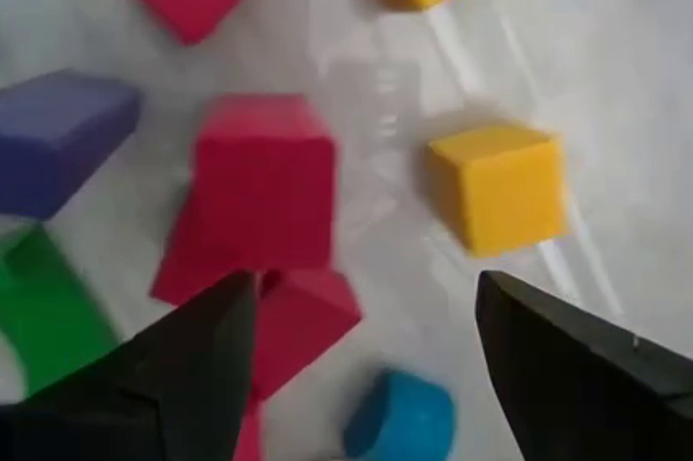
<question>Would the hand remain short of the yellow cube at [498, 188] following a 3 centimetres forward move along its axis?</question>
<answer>yep</answer>
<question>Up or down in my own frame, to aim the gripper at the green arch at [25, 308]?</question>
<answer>down</answer>
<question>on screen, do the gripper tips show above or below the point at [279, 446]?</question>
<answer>above</answer>
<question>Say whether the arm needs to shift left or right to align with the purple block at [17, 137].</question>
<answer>left</answer>
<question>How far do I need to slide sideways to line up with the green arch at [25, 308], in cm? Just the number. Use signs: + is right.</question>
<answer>-10.2</answer>
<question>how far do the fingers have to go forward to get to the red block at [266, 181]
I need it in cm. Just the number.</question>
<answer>0.8</answer>
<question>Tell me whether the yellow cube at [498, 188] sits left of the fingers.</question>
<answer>nope</answer>
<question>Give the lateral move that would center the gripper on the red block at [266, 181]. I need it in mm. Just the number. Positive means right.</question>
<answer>-21</answer>
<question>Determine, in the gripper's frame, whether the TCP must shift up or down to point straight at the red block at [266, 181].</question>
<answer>up</answer>
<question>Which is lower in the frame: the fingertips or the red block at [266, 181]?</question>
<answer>the fingertips</answer>
